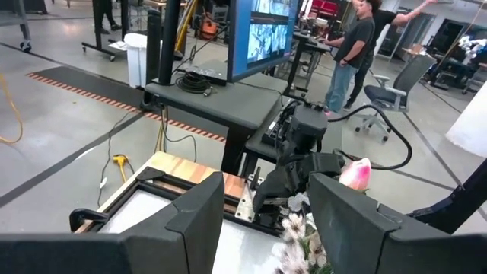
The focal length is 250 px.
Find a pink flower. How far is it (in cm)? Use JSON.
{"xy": [355, 175], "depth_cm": 29.6}
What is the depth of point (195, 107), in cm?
89.3
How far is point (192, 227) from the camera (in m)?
0.06
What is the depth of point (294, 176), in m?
0.40
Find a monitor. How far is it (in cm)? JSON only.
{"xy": [262, 18], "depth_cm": 90.5}
